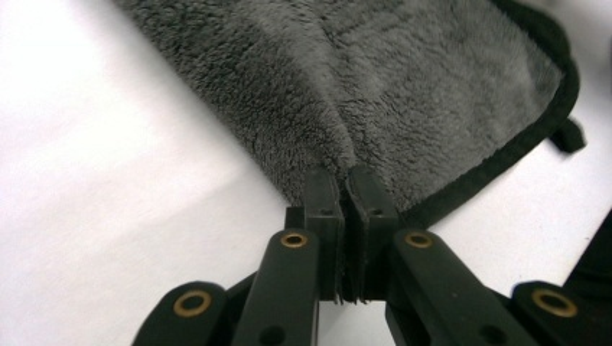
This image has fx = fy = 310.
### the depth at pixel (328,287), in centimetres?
8.1 cm.

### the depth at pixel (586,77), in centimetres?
22.1 cm.

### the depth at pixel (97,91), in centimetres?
13.9 cm.

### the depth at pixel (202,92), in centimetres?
13.3 cm.

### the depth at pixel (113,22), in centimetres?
15.0 cm.

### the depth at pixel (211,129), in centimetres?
13.9 cm.

